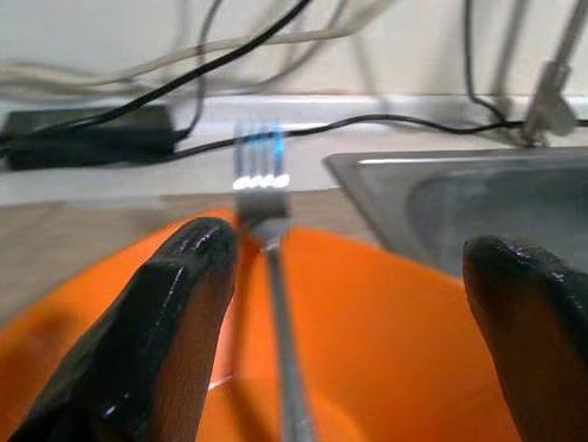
Measured from the camera, the spot at (238, 431) is 20.1 cm away.
The difference in camera distance, the spot at (214, 236) minus the spot at (576, 282), is 2.2 cm.
Of the fork near (277, 280) and the spot at (218, 300), the one with the larger depth is the fork near (277, 280).
